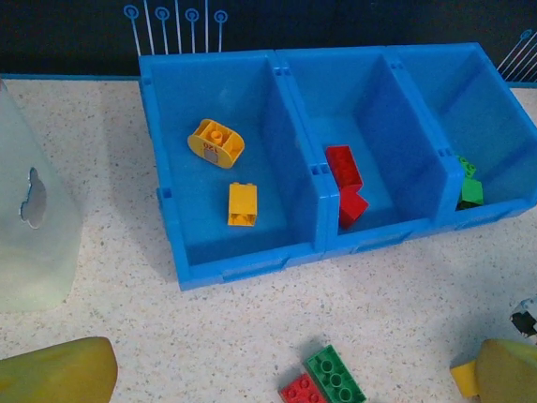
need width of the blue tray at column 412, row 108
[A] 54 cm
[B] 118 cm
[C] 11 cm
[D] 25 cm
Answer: D
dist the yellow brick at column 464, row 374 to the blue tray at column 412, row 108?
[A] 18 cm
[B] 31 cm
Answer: B
